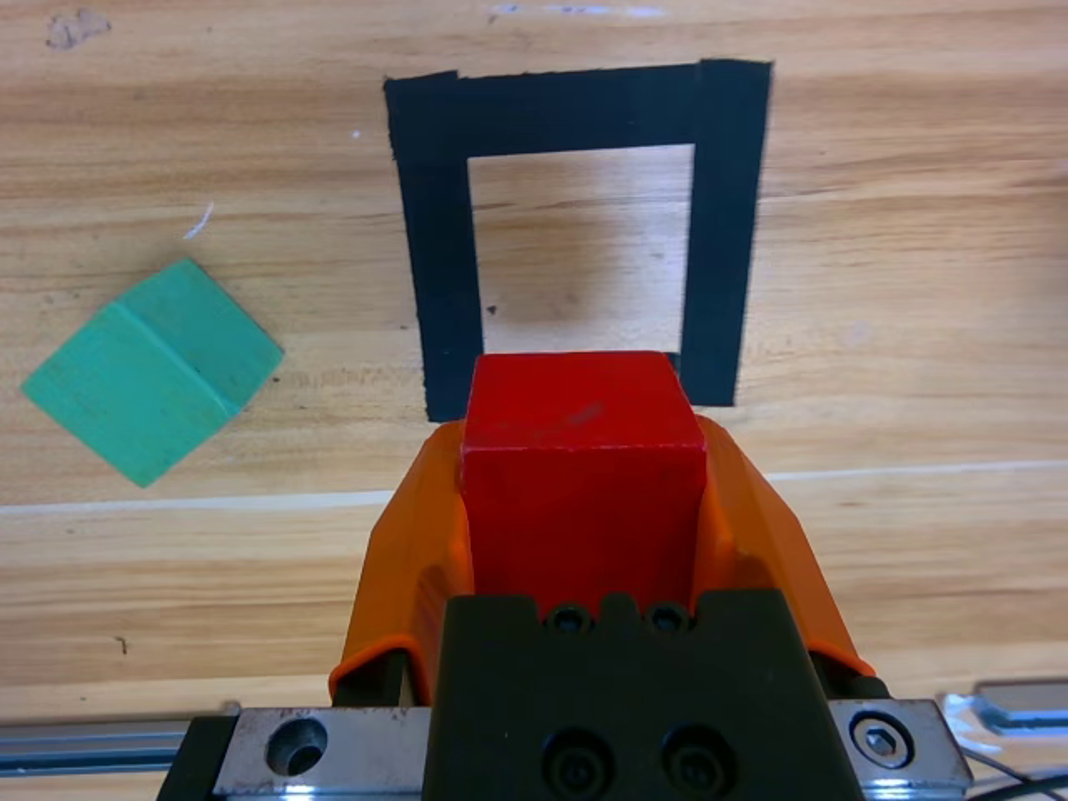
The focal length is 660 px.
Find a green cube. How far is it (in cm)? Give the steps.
Pixel: (152, 369)
Edges: (83, 441), (235, 301)
Size in pixels = sqrt((235 - 83)^2 + (441 - 301)^2) = 207 px
Real size: about 5.6 cm
Distance = focal length * real size / size in pixels = 660 * 5.6 / 207 = 17.9 cm
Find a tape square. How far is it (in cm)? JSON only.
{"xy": [431, 234], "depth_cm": 19.1}
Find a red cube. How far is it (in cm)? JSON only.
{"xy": [583, 469], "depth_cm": 10.7}
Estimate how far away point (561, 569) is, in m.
0.12
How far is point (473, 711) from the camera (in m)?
0.07
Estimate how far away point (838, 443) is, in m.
0.23
